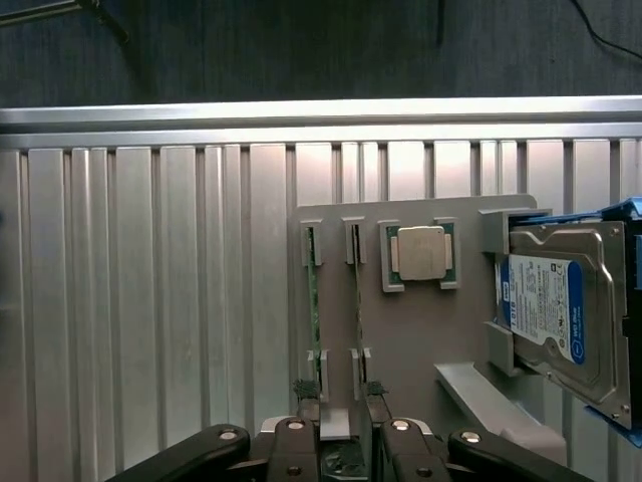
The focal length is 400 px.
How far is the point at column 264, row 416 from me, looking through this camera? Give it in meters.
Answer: In camera coordinates, the point at column 264, row 416 has a depth of 0.347 meters.
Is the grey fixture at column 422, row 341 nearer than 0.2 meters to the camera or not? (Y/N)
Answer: N
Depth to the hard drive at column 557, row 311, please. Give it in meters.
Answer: The depth of the hard drive at column 557, row 311 is 0.241 meters.
